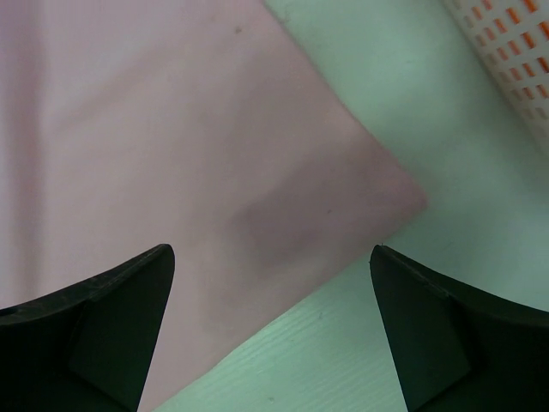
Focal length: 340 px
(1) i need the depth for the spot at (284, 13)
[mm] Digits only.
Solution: 188
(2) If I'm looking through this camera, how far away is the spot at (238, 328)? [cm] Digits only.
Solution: 20.9
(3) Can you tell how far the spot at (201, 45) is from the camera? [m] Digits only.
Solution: 0.194
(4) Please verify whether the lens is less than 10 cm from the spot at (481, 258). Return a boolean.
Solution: False
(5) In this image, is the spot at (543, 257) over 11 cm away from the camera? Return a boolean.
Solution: True
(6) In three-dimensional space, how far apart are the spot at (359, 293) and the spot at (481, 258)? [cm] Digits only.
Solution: 7.1
